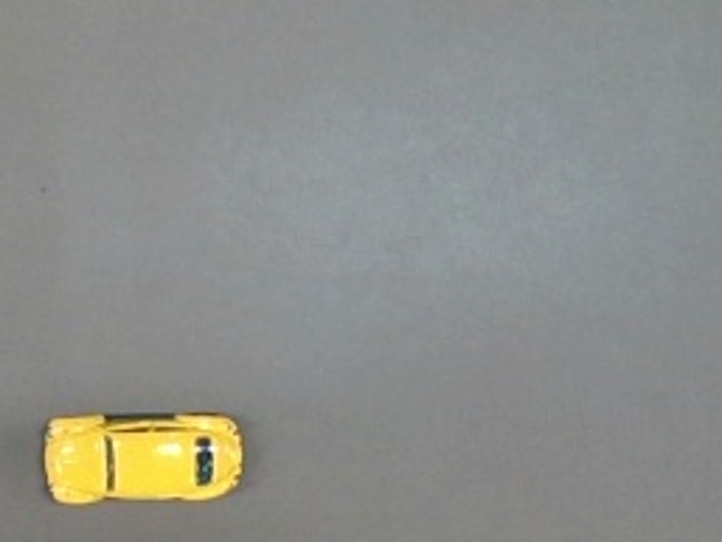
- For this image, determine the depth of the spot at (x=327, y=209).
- 59.6 centimeters
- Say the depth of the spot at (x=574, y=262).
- 61.0 centimeters
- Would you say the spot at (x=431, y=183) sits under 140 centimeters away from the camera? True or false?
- True
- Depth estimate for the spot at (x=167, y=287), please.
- 58.6 centimeters
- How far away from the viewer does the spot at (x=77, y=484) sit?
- 54.1 centimeters
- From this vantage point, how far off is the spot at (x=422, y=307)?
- 60.0 centimeters
